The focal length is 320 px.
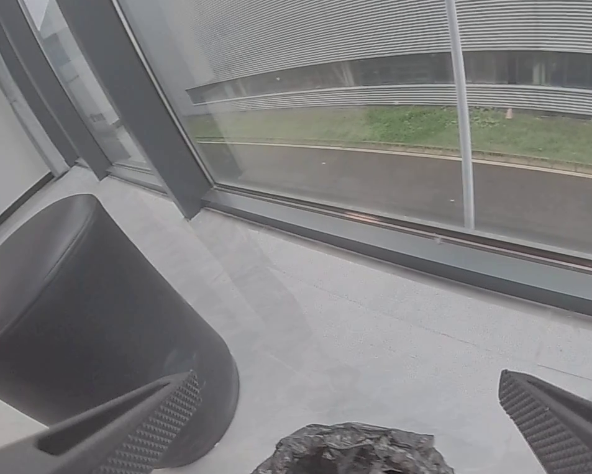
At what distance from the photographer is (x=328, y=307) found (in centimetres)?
69.3

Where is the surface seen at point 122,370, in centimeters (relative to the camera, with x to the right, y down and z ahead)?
(-23.0, 17.5, 39.1)

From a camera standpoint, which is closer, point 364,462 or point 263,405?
point 364,462

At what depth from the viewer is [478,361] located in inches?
19.24

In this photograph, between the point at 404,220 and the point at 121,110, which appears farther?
the point at 121,110

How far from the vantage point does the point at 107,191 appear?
1.91 metres

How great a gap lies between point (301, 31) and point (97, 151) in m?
2.07

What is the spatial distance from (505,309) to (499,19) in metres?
0.49

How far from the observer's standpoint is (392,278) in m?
0.68

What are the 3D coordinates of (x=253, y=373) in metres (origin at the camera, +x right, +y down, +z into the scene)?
(-0.091, 0.279, 0.645)

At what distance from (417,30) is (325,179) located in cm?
43.5

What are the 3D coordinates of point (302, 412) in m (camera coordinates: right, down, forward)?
(0.005, 0.314, 0.544)

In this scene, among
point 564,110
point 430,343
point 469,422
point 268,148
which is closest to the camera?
point 564,110

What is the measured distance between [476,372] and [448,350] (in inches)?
2.53

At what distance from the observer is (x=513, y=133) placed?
414 mm

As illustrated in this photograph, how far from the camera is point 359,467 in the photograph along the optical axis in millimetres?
264

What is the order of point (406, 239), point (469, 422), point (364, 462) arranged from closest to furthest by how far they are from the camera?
point (364, 462) < point (469, 422) < point (406, 239)

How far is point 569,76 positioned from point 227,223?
1.00 metres

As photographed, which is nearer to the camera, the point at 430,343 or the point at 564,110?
the point at 564,110

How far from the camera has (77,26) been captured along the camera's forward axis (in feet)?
2.44

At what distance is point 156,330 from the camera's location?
447mm

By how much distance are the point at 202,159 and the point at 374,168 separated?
27.07 inches

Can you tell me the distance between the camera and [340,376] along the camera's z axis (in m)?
0.57
